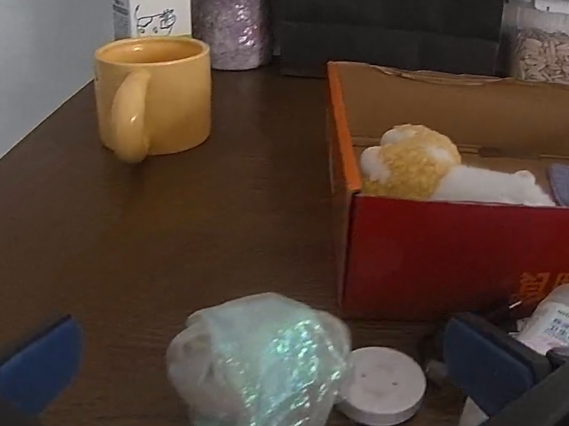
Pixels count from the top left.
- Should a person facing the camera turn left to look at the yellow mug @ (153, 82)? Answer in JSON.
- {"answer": "no"}
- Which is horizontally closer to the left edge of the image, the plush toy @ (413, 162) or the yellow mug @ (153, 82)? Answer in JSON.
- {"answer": "the yellow mug"}
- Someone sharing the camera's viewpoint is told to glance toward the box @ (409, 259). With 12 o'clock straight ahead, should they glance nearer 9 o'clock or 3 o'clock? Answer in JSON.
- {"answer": "3 o'clock"}
